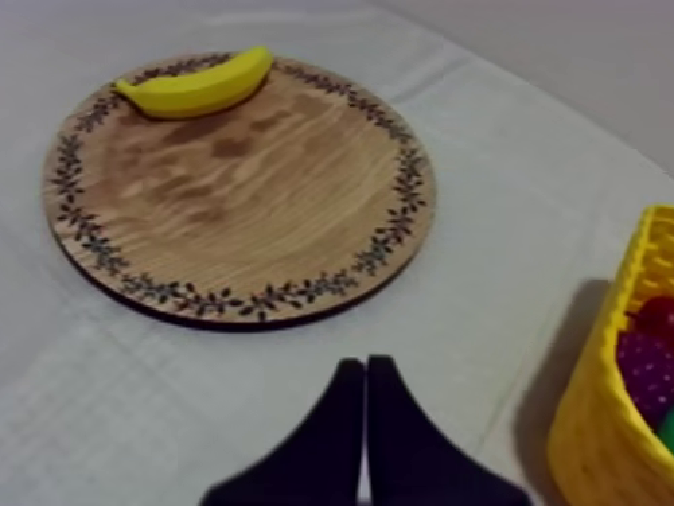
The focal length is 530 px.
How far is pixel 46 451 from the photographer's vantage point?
0.776 feet

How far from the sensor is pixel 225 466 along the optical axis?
25.6 centimetres

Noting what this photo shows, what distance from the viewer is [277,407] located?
28.5 cm

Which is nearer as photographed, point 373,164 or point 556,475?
point 556,475

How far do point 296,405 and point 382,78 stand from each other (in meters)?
0.368

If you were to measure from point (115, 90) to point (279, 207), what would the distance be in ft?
0.648

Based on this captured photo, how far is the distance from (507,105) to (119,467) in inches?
20.32

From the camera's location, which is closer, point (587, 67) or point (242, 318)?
point (242, 318)

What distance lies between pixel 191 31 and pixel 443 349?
0.433m

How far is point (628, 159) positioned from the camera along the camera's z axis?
54.3 cm

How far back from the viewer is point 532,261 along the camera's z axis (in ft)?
1.306

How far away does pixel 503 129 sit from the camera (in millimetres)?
514

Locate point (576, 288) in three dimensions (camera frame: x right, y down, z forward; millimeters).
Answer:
(192, 29, 388)

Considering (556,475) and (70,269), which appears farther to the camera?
(70,269)

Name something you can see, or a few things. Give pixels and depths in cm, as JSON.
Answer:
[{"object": "small red fruit", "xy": [663, 320], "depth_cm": 33.9}]

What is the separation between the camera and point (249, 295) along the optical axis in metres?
0.317

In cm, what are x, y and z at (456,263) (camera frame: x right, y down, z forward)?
(8.8, 0.7, 38.1)

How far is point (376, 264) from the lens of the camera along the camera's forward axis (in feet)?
1.145
